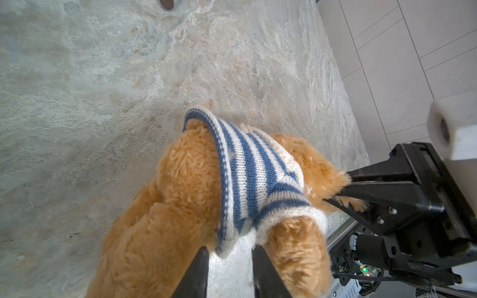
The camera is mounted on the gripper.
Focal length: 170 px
Query: am i left of the small knitted blue-and-white striped shirt at (248, 175)
Reply YES or NO.
Result: YES
Query: what depth is the small knitted blue-and-white striped shirt at (248, 175) at
Use mm. No need to be exact.
Result: approximately 126 mm
